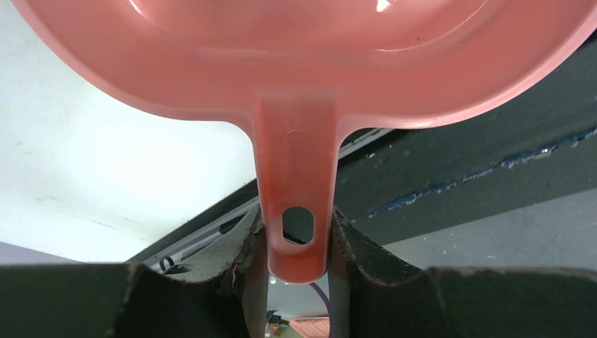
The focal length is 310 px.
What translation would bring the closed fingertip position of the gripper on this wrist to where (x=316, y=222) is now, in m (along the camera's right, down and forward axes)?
(0.007, 0.000, -0.036)

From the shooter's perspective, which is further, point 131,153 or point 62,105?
point 131,153

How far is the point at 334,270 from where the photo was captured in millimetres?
89

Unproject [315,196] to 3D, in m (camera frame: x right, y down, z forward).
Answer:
(0.005, 0.008, 0.109)

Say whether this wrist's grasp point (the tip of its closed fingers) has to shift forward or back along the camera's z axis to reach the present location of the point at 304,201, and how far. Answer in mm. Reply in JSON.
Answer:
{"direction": "back", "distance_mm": 39}

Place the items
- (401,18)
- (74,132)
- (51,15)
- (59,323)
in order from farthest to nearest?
(74,132)
(401,18)
(51,15)
(59,323)

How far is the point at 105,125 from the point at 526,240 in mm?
362

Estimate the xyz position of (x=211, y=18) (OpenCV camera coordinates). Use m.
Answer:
(-0.032, -0.054, 0.107)

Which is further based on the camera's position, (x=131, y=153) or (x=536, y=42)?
(x=131, y=153)

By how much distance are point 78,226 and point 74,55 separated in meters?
0.354

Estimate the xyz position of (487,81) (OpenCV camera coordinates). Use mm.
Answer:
(52, -26, 86)

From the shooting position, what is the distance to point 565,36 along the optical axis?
74 mm

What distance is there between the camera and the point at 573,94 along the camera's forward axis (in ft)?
0.492

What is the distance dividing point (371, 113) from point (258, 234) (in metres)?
0.053

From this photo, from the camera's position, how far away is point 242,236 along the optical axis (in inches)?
3.82

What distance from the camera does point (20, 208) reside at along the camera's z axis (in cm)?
32.4

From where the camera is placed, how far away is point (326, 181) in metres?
0.106

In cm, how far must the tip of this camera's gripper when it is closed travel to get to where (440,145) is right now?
10.2

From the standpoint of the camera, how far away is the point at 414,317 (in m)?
0.036

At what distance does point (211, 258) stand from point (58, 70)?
0.511ft

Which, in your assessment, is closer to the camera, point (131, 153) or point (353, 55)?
point (353, 55)

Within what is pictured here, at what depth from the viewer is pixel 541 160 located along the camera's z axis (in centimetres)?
18.9

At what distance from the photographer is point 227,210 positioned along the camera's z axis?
28.7cm

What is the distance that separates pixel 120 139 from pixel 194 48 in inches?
5.36

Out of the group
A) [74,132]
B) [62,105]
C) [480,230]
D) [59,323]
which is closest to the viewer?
[59,323]

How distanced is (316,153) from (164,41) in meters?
0.065

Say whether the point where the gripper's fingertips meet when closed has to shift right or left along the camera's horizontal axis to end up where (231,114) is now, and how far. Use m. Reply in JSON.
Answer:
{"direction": "left", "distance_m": 0.021}
